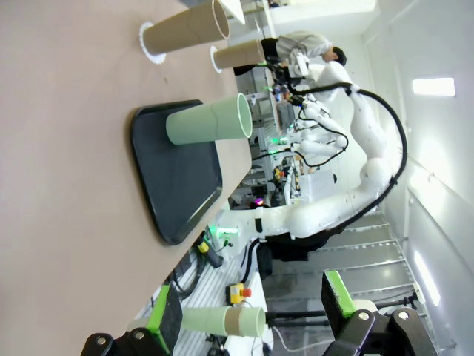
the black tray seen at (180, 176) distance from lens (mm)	563
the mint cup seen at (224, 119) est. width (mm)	73
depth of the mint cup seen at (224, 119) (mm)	475
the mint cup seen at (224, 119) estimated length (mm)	171
